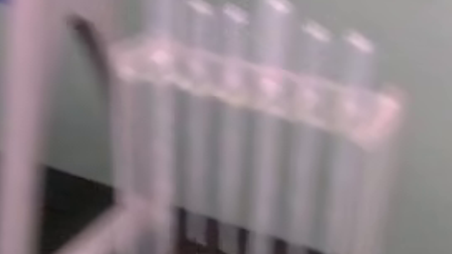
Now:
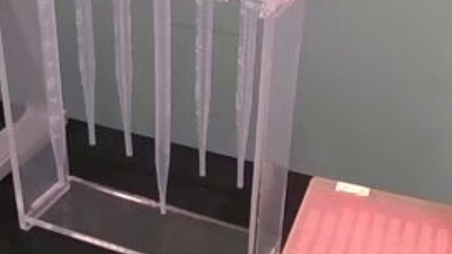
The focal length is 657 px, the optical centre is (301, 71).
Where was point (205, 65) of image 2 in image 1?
[302, 178]
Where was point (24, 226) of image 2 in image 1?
out of view
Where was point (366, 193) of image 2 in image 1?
out of view
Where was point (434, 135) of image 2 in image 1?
out of view
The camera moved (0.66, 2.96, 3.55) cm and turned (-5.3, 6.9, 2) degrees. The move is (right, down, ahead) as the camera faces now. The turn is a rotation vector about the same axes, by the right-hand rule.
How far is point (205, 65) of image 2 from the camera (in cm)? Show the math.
Match in image 1: (302, 178)
Lens distortion: small
With the camera's turn undone = (302, 178) rotated by (5.3, -6.9, -2) degrees = (226, 118)
Parallax in y = 118 - 65 = 53 px
Pixels from centre = 118 - 71 = 47 px
Depth = (focal length * move down - pixels from centre * move ahead) / parallax = (657 * 2.96 - 47 * 3.55) / 53 = (1944.72 - 166.85) / 53 = 1777.87 / 53 = 33.5 cm
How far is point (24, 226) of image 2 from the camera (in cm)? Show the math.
Match in image 1: out of view, so can't triangulate
Depth: about 40.0 cm
